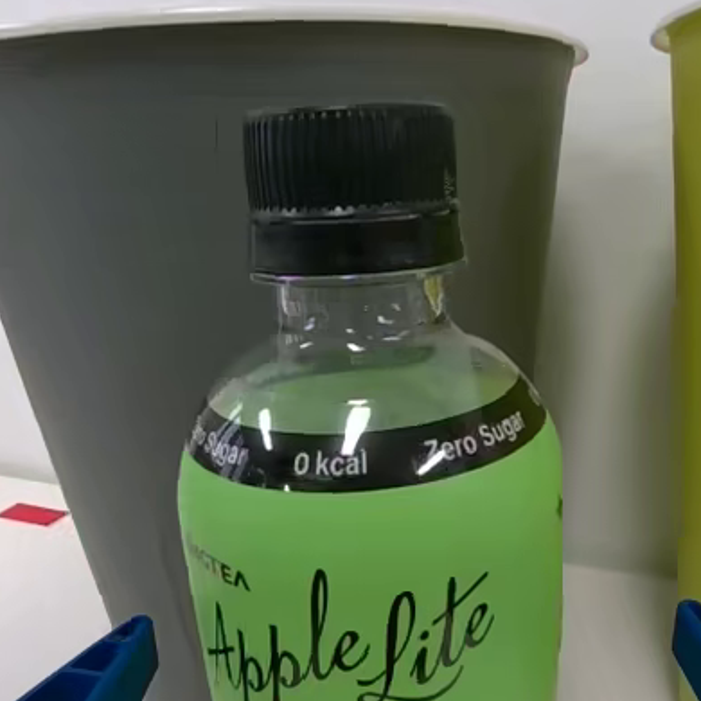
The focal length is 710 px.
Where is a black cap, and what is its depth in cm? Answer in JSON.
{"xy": [365, 189], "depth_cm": 9.0}
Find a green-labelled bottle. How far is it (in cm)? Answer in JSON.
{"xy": [372, 536], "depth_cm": 8.9}
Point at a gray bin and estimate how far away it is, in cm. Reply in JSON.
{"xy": [117, 256], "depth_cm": 15.5}
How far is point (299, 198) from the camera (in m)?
0.091
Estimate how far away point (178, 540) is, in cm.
19.5
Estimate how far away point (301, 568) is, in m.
0.091
